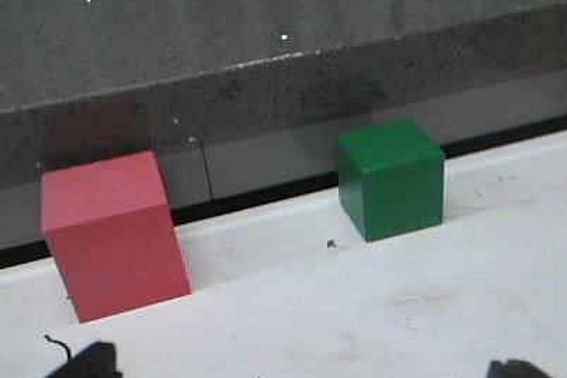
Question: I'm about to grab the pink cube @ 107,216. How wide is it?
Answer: Approximately 5.8 centimeters

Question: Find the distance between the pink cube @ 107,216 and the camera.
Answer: Approximately 33.2 centimeters

